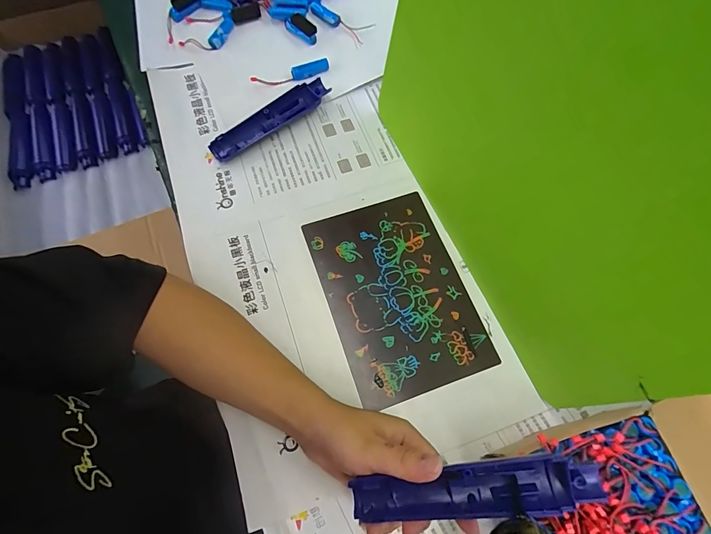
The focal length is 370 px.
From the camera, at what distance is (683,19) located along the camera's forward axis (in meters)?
0.443

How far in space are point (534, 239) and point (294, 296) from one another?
1.447 feet

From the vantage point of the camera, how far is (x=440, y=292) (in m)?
0.396

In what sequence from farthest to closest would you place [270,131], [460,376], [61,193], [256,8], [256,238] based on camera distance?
[61,193] → [256,8] → [270,131] → [256,238] → [460,376]

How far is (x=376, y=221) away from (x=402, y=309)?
0.106 metres

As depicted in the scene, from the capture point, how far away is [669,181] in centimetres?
55.4

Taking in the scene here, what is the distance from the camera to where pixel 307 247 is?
41.4 centimetres

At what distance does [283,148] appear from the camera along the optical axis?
456 mm

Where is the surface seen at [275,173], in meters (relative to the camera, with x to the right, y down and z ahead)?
(-0.097, -0.113, 0.445)

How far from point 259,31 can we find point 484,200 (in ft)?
1.352

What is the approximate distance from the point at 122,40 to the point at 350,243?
0.700 meters

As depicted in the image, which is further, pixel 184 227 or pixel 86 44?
pixel 86 44

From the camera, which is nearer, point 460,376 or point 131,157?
point 460,376

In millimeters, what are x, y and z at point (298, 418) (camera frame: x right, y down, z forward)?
(-46, 122, 299)

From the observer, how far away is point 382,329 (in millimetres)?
381

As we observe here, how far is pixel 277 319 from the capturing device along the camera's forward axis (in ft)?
1.248

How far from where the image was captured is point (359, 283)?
399 mm

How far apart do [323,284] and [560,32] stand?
1.311 feet

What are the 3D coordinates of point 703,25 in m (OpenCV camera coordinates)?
(0.422, -0.292, 0.447)

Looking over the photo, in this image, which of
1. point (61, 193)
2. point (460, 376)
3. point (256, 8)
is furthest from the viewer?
point (61, 193)

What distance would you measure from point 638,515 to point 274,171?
18.10 inches

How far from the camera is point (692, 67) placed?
18.78 inches

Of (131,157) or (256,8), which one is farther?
(131,157)
